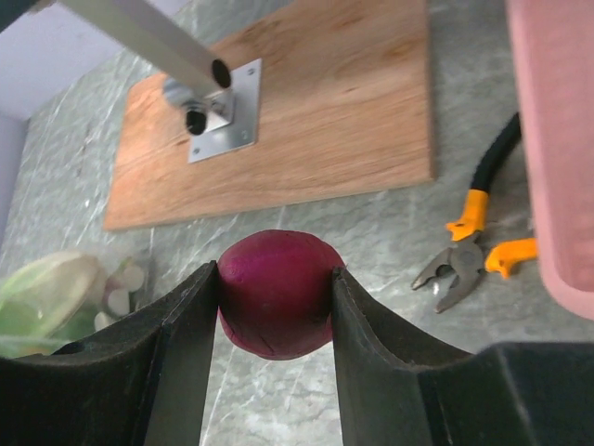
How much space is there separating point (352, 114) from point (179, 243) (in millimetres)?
243

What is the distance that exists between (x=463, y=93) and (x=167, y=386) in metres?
0.293

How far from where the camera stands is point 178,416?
0.301 feet

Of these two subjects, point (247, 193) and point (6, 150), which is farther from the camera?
point (6, 150)

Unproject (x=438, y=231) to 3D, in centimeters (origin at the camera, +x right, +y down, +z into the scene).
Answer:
(10.1, 0.6, 28.8)

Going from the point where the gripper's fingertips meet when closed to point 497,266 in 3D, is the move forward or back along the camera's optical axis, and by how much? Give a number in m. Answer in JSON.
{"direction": "forward", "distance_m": 0.097}

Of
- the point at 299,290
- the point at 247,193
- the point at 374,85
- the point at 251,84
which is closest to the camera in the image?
the point at 299,290

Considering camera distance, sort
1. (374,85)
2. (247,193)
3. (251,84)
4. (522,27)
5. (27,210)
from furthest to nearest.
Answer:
(27,210) → (251,84) → (247,193) → (374,85) → (522,27)

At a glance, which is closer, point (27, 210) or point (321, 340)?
point (321, 340)

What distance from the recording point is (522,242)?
243 mm

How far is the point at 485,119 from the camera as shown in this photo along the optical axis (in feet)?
0.935

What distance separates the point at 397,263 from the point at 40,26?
67.4cm

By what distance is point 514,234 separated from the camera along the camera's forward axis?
0.254 meters

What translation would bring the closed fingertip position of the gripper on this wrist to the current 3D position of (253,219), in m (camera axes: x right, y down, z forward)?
(-0.034, -0.021, 0.247)

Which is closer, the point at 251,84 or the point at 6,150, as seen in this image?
the point at 251,84

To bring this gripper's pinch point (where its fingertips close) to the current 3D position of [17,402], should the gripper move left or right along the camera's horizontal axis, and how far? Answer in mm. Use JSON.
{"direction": "left", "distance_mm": 22}

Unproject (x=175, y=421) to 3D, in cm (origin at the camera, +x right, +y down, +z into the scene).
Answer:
(-2.7, 4.4, 9.0)

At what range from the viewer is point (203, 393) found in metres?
0.117

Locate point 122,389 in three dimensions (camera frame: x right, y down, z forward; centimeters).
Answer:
(-2.7, 2.6, 6.1)

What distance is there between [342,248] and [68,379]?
29.1 cm

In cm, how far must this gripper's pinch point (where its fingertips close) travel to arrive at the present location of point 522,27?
16.9

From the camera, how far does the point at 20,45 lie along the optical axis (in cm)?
67.1

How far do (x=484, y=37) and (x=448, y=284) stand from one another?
0.604 ft

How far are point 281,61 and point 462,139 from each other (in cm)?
20.6

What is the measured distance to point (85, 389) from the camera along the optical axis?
0.166ft

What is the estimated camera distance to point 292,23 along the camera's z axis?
1.351ft

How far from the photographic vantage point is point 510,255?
244 millimetres
